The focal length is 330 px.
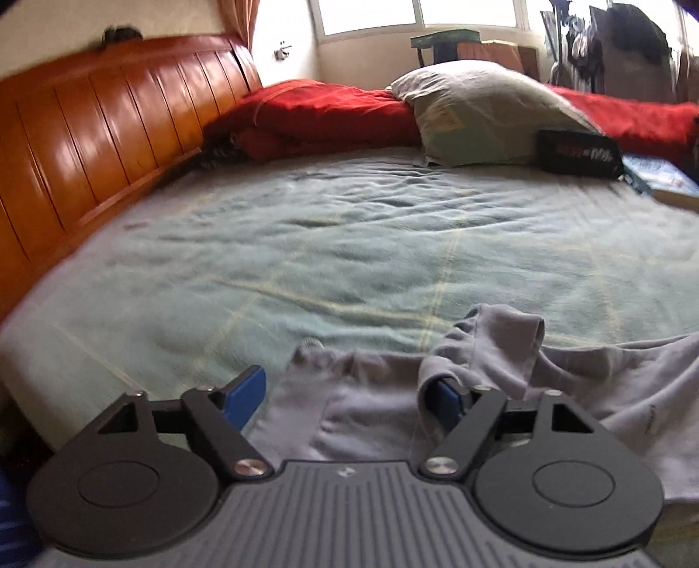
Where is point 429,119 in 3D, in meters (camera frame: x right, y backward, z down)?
(0.174, -0.593, -0.363)

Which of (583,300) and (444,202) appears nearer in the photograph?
(583,300)

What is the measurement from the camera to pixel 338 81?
2104mm

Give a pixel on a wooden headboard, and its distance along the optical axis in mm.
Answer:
[88, 140], 650 mm

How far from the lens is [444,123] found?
22.49 inches

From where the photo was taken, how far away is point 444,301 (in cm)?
26.3

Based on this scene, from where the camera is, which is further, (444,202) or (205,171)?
(205,171)

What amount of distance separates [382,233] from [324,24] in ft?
8.24

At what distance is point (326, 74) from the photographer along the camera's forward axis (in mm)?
2098

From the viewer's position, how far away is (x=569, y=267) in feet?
0.82

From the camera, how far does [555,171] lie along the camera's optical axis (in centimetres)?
46.3

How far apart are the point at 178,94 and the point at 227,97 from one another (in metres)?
0.26

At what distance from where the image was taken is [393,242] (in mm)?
375

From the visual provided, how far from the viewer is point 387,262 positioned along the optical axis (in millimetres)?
339

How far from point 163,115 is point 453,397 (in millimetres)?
1242

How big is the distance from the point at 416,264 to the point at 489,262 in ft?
0.24

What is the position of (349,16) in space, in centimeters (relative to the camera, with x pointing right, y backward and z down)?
(2.6, -179.6, -210.9)
